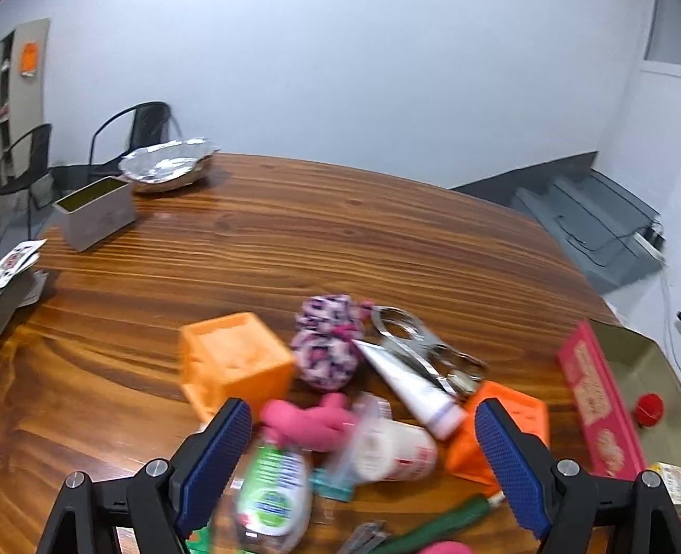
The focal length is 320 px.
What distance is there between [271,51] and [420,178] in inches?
45.72

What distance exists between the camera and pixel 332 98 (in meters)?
1.605

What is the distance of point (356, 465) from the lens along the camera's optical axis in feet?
0.505

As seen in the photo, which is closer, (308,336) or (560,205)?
(308,336)

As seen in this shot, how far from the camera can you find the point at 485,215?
2.047 feet

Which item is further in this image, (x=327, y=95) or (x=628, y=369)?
(x=327, y=95)

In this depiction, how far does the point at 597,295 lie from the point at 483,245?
260 mm

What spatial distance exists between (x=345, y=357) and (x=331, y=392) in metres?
0.033

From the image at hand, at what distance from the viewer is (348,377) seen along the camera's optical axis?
0.221 m

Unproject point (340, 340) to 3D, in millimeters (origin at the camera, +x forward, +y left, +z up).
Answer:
(226, 0, -45)

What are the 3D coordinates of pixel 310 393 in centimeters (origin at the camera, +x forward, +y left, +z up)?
(22.7, 2.3, -8.6)

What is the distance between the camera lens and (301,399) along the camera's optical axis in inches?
8.71

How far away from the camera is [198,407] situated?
0.182m

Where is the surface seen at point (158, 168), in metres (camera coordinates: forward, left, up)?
(0.556, 0.372, 0.229)

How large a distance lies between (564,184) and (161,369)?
2138 millimetres

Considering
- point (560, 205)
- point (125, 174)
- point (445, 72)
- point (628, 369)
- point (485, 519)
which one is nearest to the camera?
point (485, 519)

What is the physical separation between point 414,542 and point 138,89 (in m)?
2.480

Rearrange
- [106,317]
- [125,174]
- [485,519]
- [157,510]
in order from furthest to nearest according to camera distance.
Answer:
[125,174] → [106,317] → [485,519] → [157,510]

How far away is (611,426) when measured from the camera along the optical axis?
18.2 centimetres

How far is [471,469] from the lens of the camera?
17.3 centimetres

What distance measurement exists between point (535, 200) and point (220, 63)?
2052mm

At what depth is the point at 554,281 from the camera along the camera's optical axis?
1.506ft

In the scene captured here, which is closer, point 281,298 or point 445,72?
point 281,298
